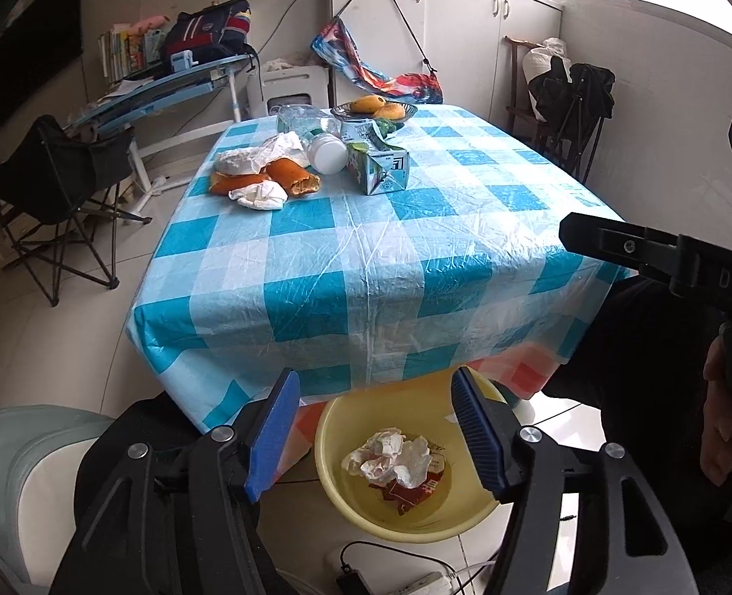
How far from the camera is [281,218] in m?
0.255

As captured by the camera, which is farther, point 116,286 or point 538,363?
point 116,286

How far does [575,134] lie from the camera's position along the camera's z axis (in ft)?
2.942

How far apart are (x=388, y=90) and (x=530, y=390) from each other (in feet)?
4.083

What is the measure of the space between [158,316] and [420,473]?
0.387 metres

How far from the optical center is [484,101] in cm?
123.2

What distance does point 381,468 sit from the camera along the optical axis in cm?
40.0

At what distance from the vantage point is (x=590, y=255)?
0.351 ft

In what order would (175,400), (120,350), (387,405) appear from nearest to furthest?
(175,400)
(387,405)
(120,350)

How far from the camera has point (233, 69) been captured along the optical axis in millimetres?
890

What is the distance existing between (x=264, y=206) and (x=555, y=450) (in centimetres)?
26.9

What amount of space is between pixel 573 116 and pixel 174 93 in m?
1.523

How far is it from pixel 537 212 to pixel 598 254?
0.595 ft

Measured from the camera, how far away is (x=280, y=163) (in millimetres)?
283

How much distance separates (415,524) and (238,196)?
0.448 metres

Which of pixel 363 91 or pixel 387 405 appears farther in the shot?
pixel 363 91

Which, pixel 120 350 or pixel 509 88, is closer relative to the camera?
pixel 120 350

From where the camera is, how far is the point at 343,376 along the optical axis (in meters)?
0.280

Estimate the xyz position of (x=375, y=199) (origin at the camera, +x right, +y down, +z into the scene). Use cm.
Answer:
(0.9, -9.1, 27.6)

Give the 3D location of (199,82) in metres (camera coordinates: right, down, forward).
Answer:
(-0.622, -0.788, 0.804)

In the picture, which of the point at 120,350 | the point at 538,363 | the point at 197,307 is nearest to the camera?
the point at 197,307

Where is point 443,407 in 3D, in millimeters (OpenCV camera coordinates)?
(111, 158, 414)

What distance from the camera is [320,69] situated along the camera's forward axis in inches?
40.40
